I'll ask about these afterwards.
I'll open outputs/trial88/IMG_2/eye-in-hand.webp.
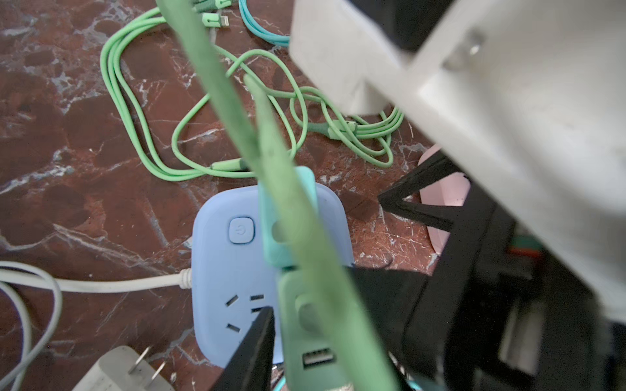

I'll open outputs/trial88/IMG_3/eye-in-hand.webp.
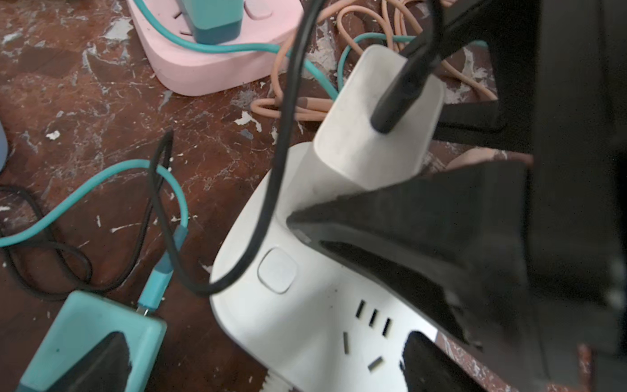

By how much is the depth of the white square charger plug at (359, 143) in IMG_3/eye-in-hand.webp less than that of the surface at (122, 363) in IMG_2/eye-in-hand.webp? 3.5 centimeters
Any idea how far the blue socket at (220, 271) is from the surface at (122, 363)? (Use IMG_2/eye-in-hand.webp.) 7.7 centimeters
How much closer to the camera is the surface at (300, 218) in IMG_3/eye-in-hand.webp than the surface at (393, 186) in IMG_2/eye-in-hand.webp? 3.0 centimeters
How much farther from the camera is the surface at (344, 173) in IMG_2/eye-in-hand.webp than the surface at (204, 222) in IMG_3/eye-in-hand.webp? 2.7 centimeters
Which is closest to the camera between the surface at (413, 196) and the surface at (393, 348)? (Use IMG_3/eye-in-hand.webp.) the surface at (413, 196)
